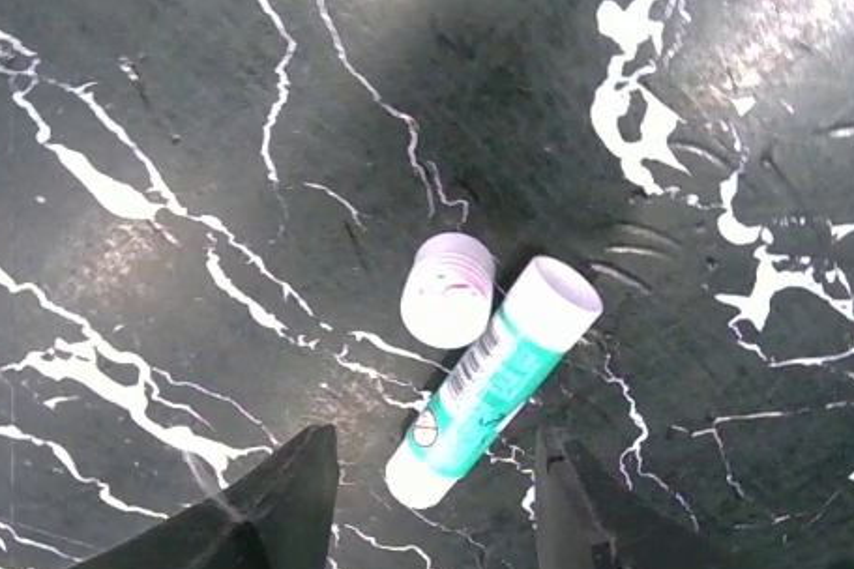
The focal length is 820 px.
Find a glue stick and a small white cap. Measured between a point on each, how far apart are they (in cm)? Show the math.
Glue stick: at (551, 306), depth ≈ 18.2 cm
Small white cap: at (420, 487), depth ≈ 21.3 cm
Difference in the image plane ≈ 5.5 cm
Depth difference = 21.3 - 18.2 = 3.1 cm
Straight-line distance = √(difference in the image plane² + depth difference²) = √(5.5² + 3.1²) = 6.3 cm
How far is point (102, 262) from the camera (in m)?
0.208
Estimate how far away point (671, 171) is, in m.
0.182
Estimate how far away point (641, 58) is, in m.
0.169
